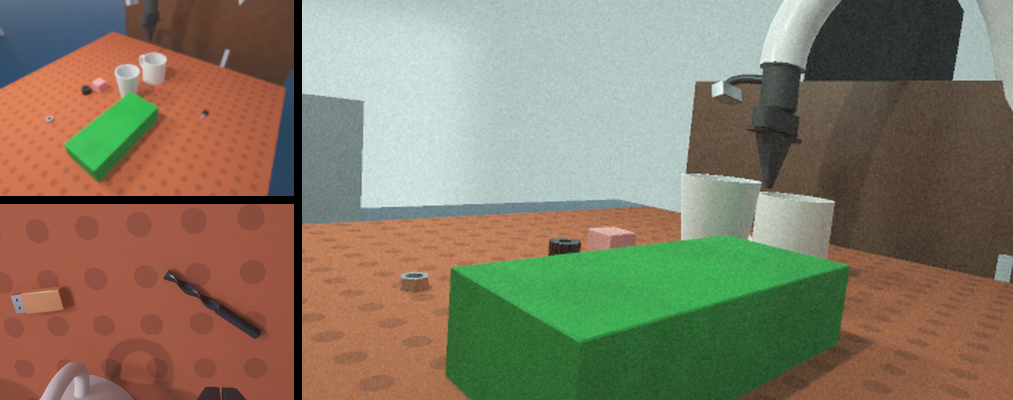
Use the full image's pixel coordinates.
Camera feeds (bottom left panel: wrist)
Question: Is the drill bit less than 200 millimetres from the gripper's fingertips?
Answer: yes

